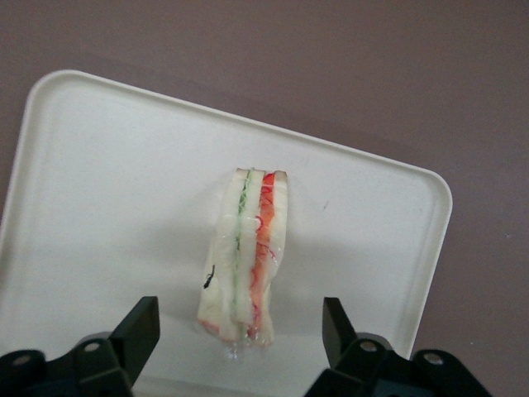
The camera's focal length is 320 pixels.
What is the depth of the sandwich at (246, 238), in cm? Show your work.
Physical size ≈ 13.0 cm
Edge pixels: (232, 350), (255, 170)
Apparent size = √((255 − 232)² + (350 − 170)²) = 181 px
Distance = focal length × physical size ÷ apparent size = 320 × 13.0 ÷ 181 = 23.0 cm
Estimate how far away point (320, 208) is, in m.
0.30
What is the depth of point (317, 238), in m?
0.30
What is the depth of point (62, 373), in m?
0.10
